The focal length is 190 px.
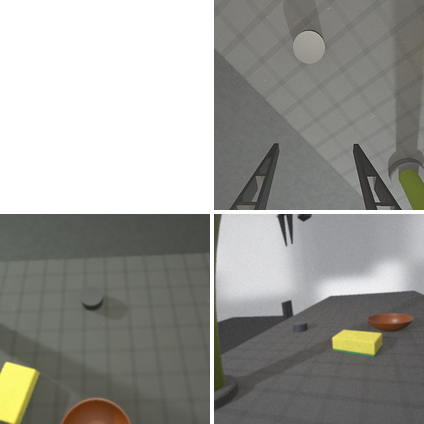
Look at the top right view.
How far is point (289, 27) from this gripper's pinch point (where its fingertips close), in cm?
31.6

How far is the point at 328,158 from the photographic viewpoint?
0.500 metres

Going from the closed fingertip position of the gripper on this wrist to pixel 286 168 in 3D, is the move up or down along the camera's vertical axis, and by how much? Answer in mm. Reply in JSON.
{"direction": "down", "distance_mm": 525}

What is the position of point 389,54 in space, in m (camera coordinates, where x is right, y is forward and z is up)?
(0.140, 0.390, 0.101)

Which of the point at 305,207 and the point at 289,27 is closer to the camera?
the point at 289,27

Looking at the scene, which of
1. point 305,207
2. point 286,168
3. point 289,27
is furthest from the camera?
point 305,207

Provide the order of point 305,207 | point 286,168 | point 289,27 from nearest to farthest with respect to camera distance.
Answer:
point 289,27
point 286,168
point 305,207

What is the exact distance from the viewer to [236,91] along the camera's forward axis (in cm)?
137.1

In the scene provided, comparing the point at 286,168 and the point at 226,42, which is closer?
the point at 226,42

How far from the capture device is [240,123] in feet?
4.856

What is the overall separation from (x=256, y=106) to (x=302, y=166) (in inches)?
25.41

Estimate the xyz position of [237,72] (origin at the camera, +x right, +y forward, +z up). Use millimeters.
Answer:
(-555, 1313, 221)

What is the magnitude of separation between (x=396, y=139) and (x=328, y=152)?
0.555ft

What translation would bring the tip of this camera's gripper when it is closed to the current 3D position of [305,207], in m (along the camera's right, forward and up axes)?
(-0.133, 1.765, -0.966)

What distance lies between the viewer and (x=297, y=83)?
16.35 inches

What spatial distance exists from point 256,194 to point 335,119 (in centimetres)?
168.8

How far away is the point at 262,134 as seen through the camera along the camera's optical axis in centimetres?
152.2

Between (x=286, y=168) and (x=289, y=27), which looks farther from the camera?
(x=286, y=168)

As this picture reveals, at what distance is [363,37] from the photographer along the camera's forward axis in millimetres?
376

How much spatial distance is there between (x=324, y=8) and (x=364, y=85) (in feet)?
0.563

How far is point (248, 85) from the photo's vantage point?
4.437 ft

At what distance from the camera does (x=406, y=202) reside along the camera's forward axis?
1.860ft

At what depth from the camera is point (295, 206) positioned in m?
1.868

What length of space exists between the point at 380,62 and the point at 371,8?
0.103m

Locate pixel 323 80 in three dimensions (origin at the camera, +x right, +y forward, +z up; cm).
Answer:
(0.9, 41.2, 5.2)

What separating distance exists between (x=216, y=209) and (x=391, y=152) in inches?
80.16
